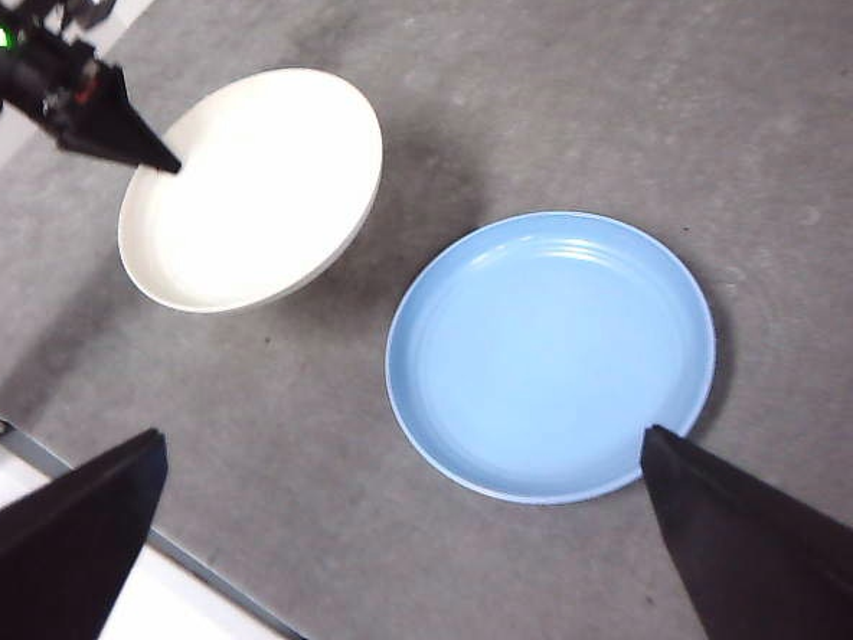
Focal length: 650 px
In the left-right direction, the blue plate at pixel <554, 336> is displaced from the claw by 9.7 cm right.
The separation between the fingertips and the white plate at pixel <268, 199> measures 35.7 cm.
The approach depth from the fingertips to the blue plate at pixel <554, 336> is about 27.8 cm.
